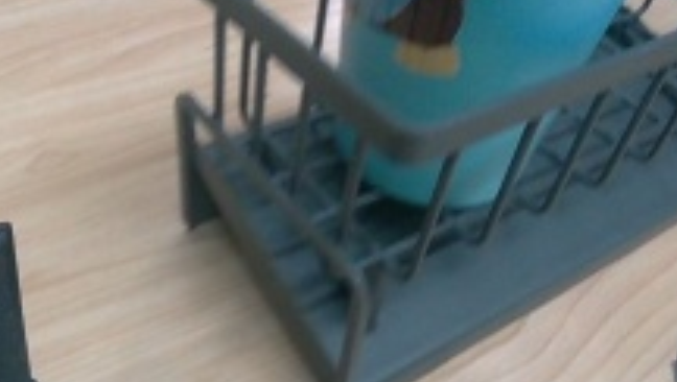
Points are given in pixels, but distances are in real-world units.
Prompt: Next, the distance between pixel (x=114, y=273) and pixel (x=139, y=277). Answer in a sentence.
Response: I'd say 0.3 inches.

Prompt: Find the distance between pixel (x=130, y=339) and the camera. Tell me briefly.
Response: Estimated at 8.0 inches.

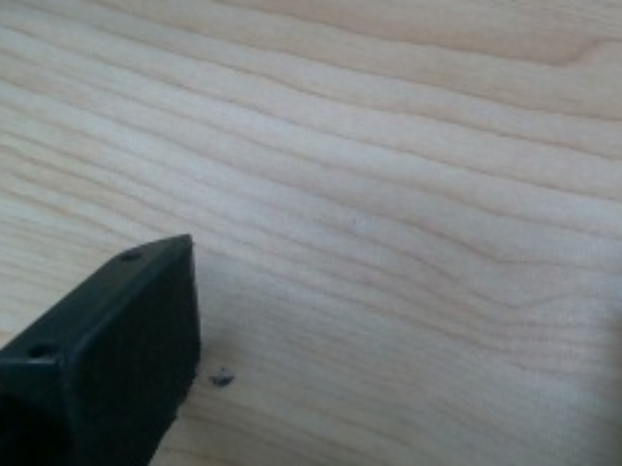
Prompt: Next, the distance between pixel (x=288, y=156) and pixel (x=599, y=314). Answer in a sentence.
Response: I'd say 2.7 inches.

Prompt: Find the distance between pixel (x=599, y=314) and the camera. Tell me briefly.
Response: Estimated at 3.9 inches.

